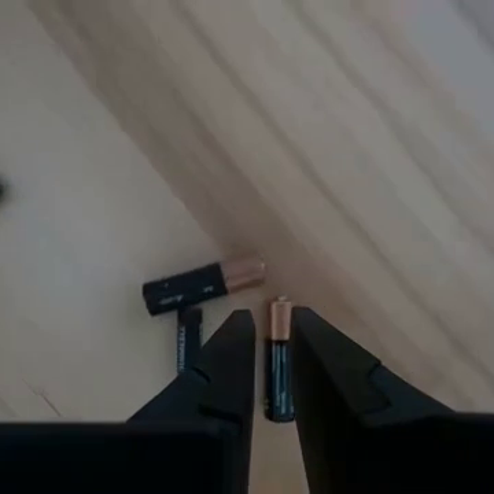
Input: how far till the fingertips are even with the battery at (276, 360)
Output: 2.1 inches ahead.
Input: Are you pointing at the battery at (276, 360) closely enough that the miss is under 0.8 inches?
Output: nope
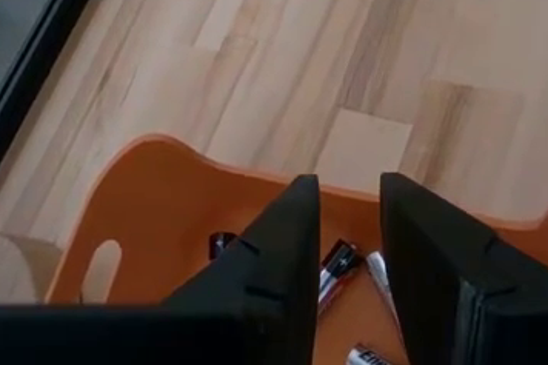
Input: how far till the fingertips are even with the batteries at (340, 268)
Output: 3.4 inches ahead.
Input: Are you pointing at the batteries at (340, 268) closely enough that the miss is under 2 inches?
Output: nope
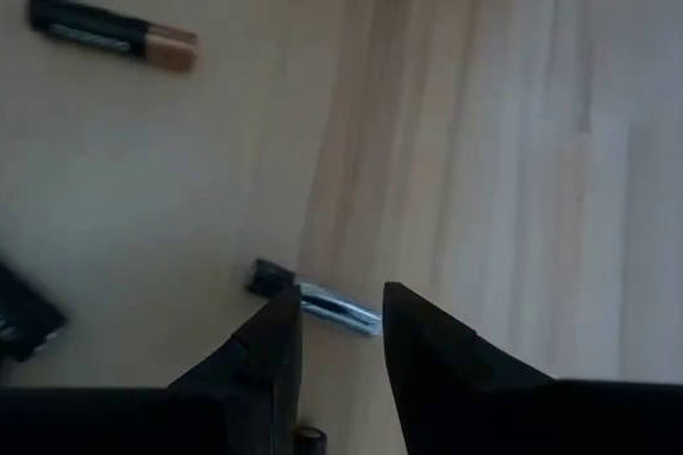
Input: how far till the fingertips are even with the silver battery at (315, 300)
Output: 0.5 inches ahead.
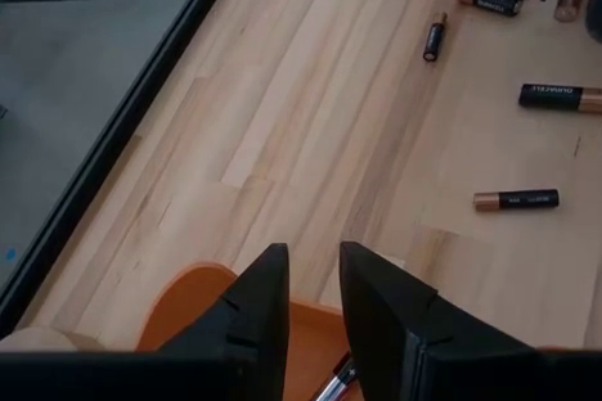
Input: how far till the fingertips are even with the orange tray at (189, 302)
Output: 3.7 inches ahead.
